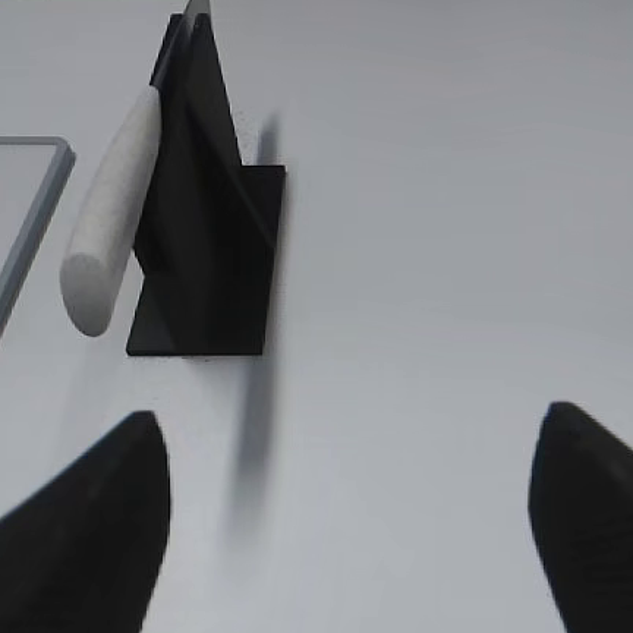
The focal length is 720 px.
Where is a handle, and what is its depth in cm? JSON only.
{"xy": [110, 226], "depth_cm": 27.2}
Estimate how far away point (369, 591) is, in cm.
33.0
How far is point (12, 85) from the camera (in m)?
0.566
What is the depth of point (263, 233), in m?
0.442
